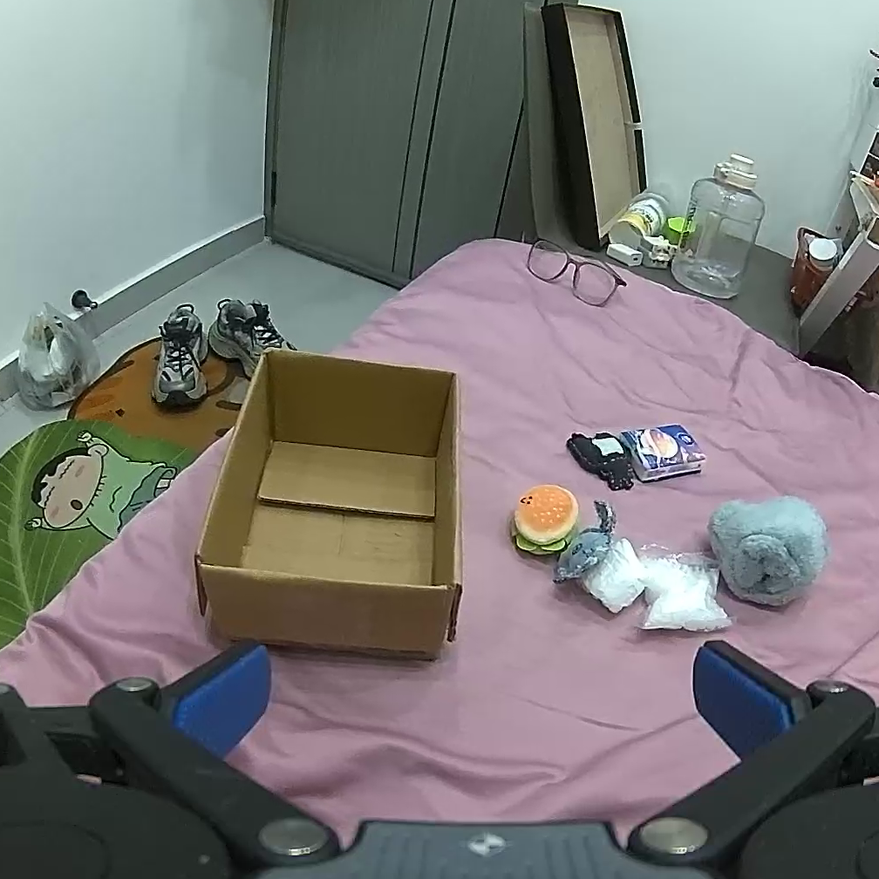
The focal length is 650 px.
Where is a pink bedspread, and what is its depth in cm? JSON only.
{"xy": [666, 364], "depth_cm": 72.2}
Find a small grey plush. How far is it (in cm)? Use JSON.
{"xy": [583, 554], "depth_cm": 47.1}
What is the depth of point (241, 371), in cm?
131.6
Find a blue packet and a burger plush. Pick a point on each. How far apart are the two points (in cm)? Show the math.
Blue packet: pixel (664, 453), depth: about 59.9 cm
Burger plush: pixel (544, 519), depth: about 50.4 cm
Gap in the image plane: about 13.6 cm
Depth gap = 59.9 - 50.4 = 9.5 cm
Straight-line distance = sqrt(gap in the image plane^2 + depth gap^2) = sqrt(13.6^2 + 9.5^2) = 16.6 cm
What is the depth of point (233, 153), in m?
1.456
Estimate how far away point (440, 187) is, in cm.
144.1
